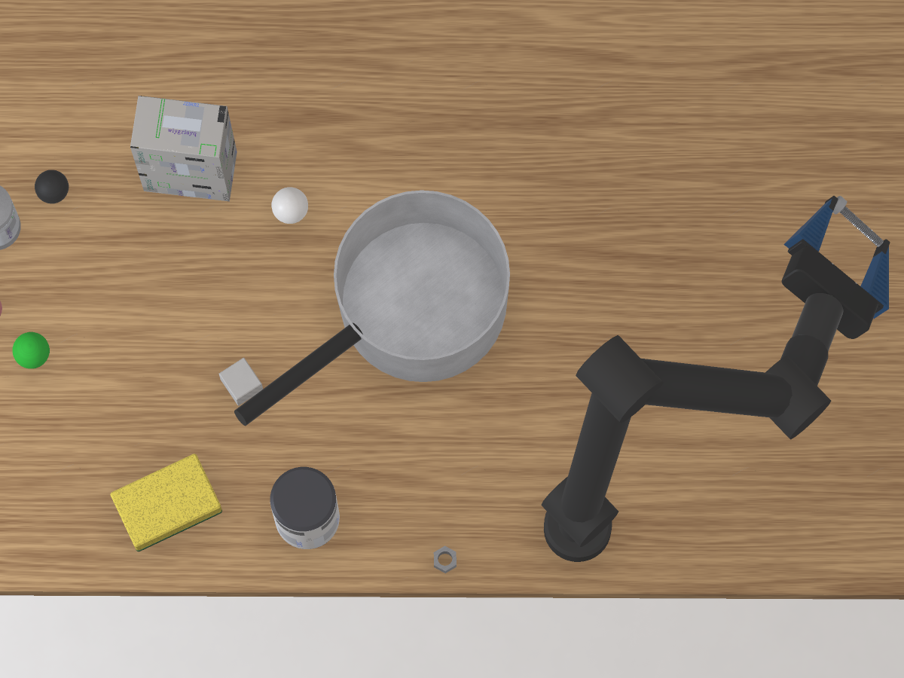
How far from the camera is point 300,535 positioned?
4116 millimetres

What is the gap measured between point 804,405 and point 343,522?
692 millimetres

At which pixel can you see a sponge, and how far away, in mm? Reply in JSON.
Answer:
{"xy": [166, 502], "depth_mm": 4180}

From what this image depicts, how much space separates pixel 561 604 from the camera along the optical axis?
481.6cm

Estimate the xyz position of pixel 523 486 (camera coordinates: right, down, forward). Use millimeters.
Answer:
(83, 169, 4214)

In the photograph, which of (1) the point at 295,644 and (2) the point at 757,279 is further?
(1) the point at 295,644

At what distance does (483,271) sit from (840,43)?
50.8cm

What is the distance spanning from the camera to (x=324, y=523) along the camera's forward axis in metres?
4.097

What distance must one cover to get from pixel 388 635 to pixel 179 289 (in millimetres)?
732

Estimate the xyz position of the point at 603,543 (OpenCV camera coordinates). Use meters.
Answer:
(0.172, 0.232, 4.163)

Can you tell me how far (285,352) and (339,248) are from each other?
161mm

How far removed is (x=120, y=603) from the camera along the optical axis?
4.822m

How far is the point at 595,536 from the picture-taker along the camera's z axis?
4.107 metres

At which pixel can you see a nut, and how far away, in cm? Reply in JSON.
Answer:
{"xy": [449, 552], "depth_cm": 418.1}

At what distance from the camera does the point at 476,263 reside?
4.277m

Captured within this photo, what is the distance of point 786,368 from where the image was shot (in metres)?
3.743

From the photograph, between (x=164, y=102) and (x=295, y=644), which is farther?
(x=295, y=644)

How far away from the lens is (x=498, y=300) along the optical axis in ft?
13.995
